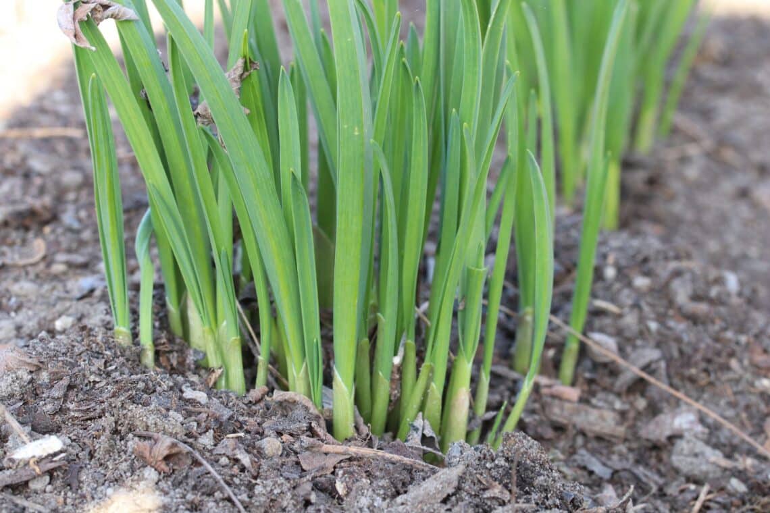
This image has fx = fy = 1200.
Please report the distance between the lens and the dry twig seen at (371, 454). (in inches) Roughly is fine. I'd estimate 17 inches.
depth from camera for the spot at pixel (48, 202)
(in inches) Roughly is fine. Approximately 24 inches.
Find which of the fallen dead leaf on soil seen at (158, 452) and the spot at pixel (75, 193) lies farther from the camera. The spot at pixel (75, 193) is farther.
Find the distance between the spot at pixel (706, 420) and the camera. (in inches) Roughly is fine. It's about 22 inches away.
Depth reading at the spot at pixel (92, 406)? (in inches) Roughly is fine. Roughly 17 inches from the viewpoint.
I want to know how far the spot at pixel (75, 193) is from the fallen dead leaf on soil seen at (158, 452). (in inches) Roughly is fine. About 9 inches.
